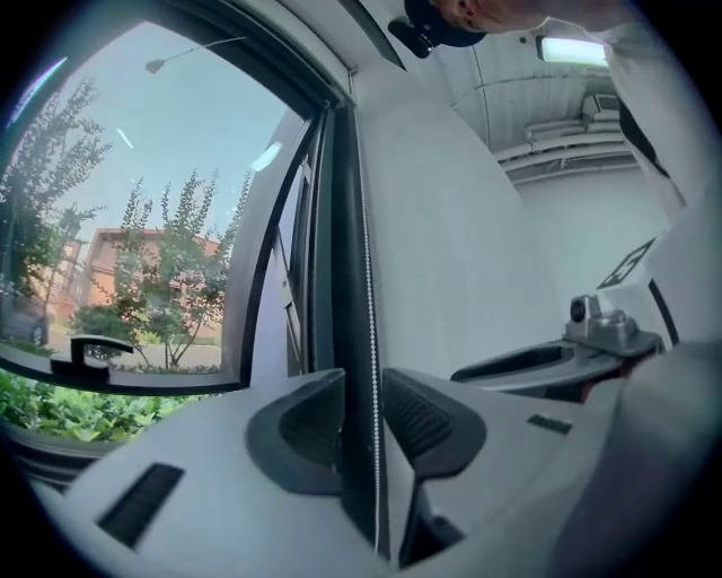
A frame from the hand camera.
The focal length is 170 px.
[request] Guess how far the point at column 447, row 177 is from the lens. A rough figure will do.
[reply] It's roughly 22 cm from the lens.
[request] Distance of the point at column 405, row 314 from the lens? A rough figure will do.
[reply] Depth: 22 cm.
[request] If I'm looking through this camera, how far away is the point at column 346, row 186? A rough figure will do.
[reply] It's roughly 28 cm from the lens.
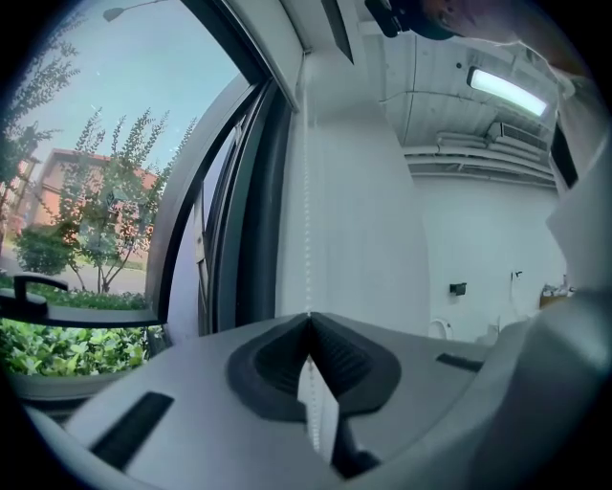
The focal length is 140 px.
[request] Guess how far the point at column 357, row 193 is from the lens. A rough figure will do.
[reply] It's roughly 22 cm from the lens.
[request] Distance of the point at column 251, row 199 from the lens? A rough figure will do.
[reply] Depth: 24 cm.
[request] If I'm looking through this camera, how far away is the point at column 337, row 122? A rough figure will do.
[reply] It's roughly 26 cm from the lens.
